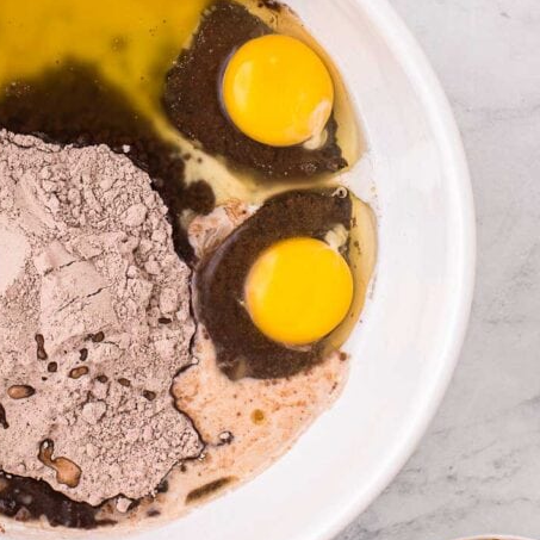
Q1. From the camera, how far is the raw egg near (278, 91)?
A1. 557 mm.

